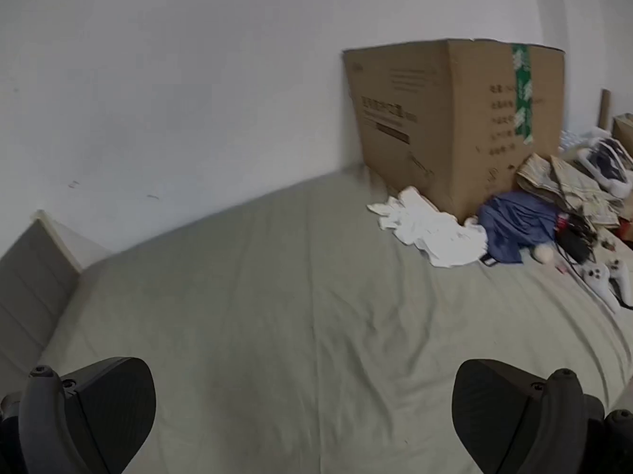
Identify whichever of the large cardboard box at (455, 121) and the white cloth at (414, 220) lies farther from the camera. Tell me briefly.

The farther one is the white cloth.

